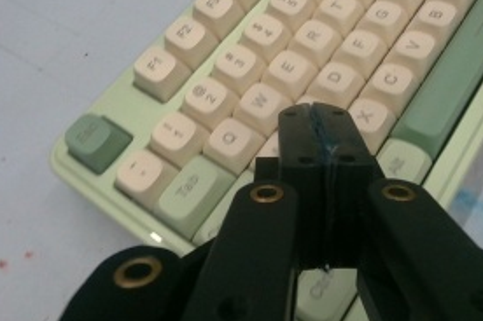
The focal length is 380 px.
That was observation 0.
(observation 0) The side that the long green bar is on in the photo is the right.
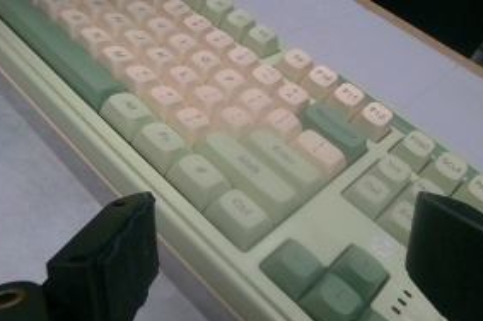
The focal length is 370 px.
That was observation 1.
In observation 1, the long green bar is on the left.
